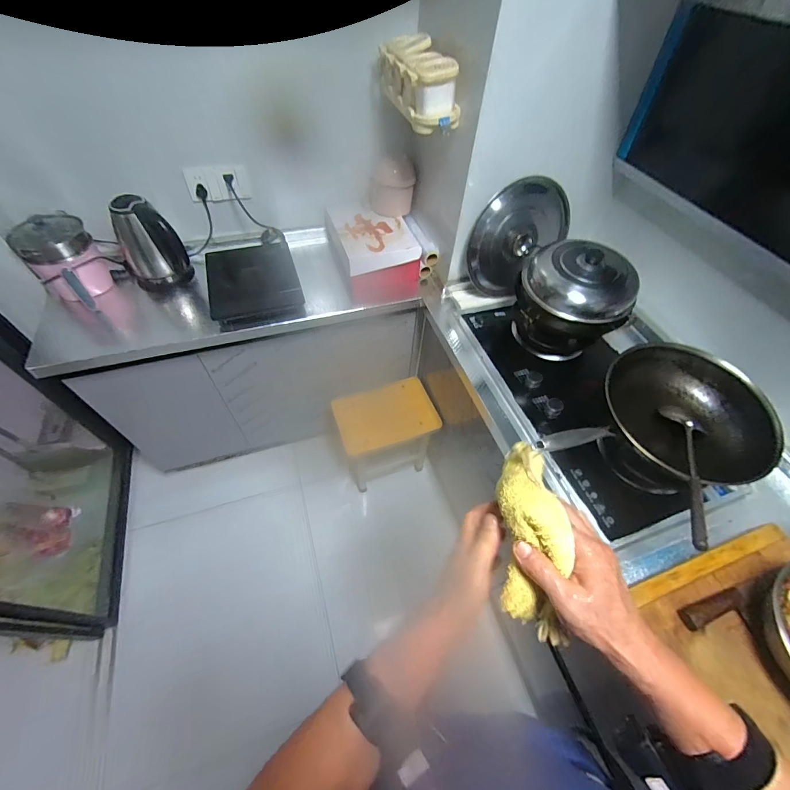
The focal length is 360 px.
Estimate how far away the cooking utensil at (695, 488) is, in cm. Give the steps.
Edge pixels: (672, 408), (708, 550)
Physical size: about 27.7 cm
Apparent size = sqrt((708 - 672)^2 + (550 - 408)^2) = 146 px
Distance from the camera = focal length * physical size / apparent size = 360 * 27.7 / 146 = 68.3 cm
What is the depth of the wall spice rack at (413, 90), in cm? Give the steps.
Edge pixels: (420, 33), (420, 135)
Physical size: about 24.6 cm
Apparent size = 135 - 33 = 102 px
Distance from the camera = focal length * physical size / apparent size = 360 * 24.6 / 102 = 86.8 cm
